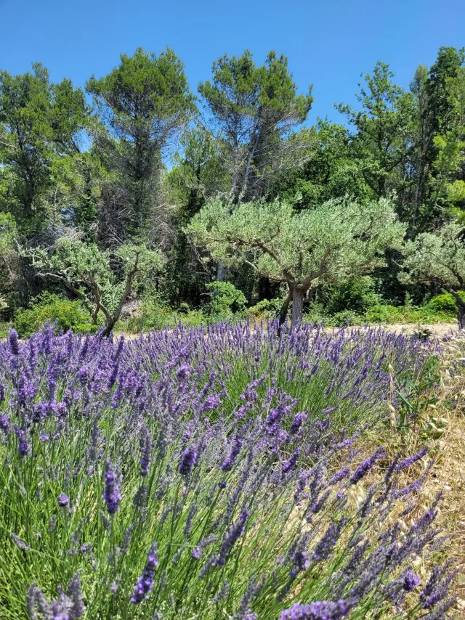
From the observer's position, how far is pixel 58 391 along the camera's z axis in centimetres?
202

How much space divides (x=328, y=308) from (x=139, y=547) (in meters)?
14.2

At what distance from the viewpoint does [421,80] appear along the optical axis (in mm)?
18844

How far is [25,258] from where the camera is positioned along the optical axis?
18.3 metres

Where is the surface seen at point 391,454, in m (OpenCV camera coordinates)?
(1.01, 0.91, 2.51)

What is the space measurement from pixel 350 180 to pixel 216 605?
19.7 meters

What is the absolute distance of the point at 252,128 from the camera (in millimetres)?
17344

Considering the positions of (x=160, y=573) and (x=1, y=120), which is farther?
(x=1, y=120)

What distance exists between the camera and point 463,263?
10102mm

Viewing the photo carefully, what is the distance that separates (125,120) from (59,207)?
507 centimetres

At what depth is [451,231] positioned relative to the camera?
1145 cm

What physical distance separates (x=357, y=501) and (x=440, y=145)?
13.3m

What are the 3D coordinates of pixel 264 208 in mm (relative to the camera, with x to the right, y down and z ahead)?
(784, -2459, 9656)

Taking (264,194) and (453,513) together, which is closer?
(453,513)

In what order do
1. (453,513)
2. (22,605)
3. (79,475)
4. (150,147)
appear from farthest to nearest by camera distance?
(150,147) > (453,513) > (79,475) > (22,605)

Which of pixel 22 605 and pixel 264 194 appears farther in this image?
pixel 264 194

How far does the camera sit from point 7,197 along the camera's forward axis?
725 inches

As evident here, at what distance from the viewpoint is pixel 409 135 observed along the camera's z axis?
20.0m

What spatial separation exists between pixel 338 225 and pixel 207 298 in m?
10.5

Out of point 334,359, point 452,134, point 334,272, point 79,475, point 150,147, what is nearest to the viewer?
point 79,475

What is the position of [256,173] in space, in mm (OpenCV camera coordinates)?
(1057, -6129, 17812)

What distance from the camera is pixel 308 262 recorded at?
9281 mm

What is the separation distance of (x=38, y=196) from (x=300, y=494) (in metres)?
20.6
